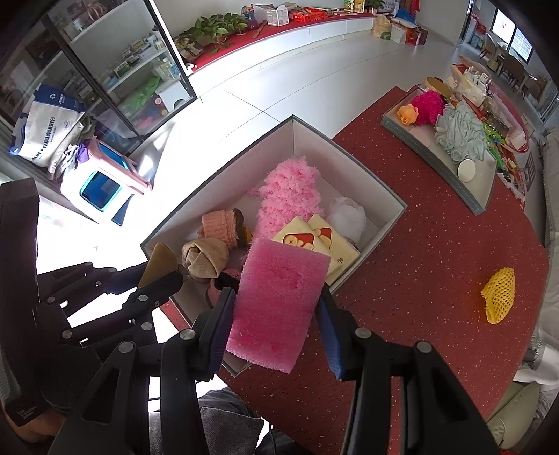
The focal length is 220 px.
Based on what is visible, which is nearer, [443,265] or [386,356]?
[386,356]

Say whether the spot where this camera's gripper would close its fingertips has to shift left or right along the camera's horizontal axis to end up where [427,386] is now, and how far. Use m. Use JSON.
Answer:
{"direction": "right", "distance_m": 0.050}

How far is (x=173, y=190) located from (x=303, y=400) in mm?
1107

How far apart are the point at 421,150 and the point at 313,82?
48.33 inches

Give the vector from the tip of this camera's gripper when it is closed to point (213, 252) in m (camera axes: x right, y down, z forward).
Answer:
(-0.076, -0.019, 0.128)

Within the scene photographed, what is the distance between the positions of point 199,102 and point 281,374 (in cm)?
155.8

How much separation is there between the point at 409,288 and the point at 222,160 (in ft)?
3.41

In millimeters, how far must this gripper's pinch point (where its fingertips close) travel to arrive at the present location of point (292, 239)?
118

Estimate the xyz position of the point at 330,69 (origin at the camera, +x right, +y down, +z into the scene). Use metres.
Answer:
(0.423, -1.282, 1.211)

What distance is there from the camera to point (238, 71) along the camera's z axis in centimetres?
117.6

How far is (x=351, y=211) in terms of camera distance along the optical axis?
0.916ft

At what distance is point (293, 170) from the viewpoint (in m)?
0.28

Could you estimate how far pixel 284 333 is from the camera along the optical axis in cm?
10.5

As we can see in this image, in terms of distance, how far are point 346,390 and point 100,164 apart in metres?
1.18

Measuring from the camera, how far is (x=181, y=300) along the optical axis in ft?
0.78

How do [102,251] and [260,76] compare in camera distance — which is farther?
[260,76]

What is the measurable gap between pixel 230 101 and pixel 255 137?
1.363 feet

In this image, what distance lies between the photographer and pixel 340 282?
21.7 cm

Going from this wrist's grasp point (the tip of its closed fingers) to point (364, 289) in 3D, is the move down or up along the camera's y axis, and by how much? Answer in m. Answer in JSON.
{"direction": "down", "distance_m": 0.040}

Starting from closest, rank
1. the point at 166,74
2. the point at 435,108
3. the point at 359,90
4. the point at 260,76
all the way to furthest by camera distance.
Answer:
the point at 435,108, the point at 166,74, the point at 359,90, the point at 260,76

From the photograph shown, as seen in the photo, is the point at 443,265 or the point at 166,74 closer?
the point at 443,265

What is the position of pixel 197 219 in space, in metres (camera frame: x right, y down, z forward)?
(-0.115, -0.029, 0.310)

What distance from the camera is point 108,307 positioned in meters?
0.91

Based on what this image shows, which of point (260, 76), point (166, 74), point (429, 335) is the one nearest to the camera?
point (429, 335)

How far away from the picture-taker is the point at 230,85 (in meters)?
1.24

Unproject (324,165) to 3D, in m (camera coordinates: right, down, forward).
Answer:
(0.079, -0.115, 0.320)

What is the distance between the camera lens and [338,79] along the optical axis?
3.820ft
